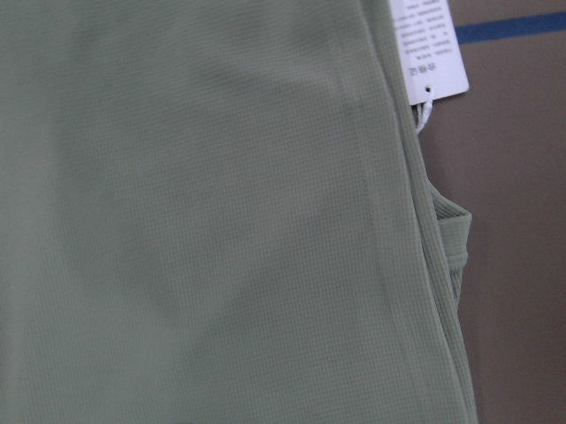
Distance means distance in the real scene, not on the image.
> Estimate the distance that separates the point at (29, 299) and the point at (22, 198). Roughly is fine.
6cm
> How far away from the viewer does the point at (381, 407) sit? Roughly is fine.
21cm
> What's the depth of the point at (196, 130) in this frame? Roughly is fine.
22cm
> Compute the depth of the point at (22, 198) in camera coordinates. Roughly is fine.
23cm
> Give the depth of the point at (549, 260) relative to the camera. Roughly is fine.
21cm
